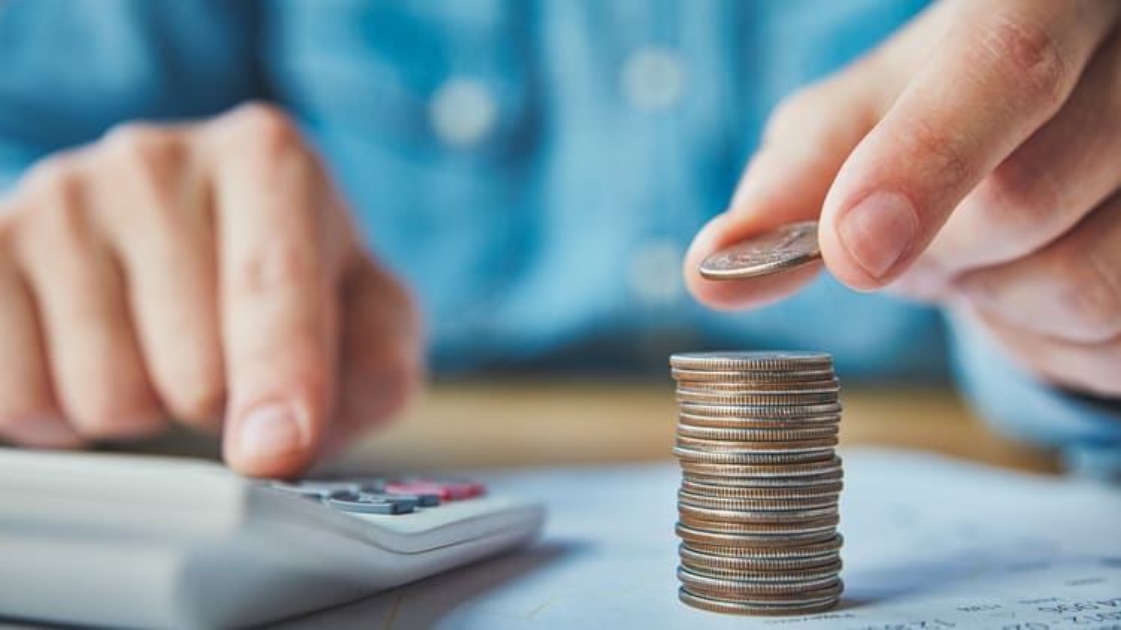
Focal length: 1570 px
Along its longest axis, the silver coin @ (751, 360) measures 0.024 m.
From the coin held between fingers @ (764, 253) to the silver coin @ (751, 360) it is 0.020 m.
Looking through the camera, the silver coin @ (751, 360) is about 0.235 m away.
